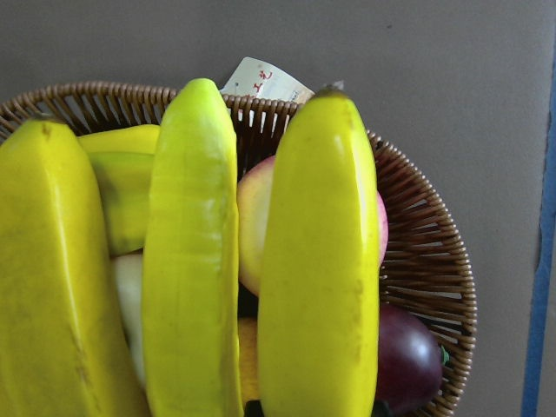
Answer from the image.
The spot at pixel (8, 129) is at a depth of 22 centimetres.
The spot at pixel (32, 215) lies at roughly 15 centimetres from the camera.
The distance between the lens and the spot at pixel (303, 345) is 12 centimetres.
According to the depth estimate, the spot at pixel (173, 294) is 15 centimetres from the camera.
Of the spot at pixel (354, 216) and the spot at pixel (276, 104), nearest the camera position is the spot at pixel (354, 216).
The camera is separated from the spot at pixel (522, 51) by 25 centimetres.
